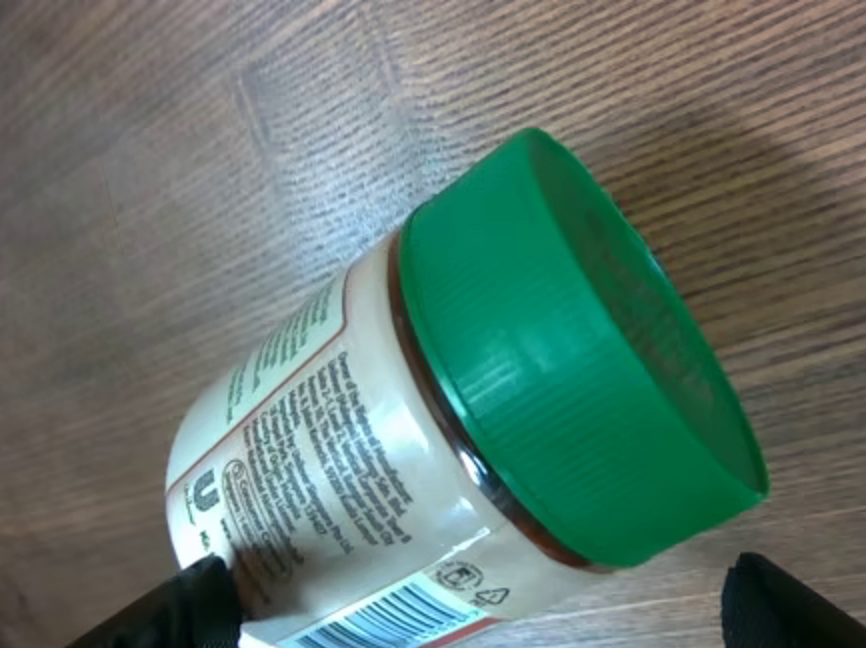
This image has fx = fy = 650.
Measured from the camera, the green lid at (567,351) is 7 centimetres away.
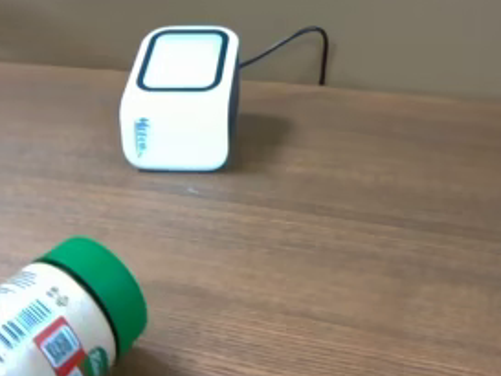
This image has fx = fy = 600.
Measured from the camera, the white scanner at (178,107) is 48 centimetres away.
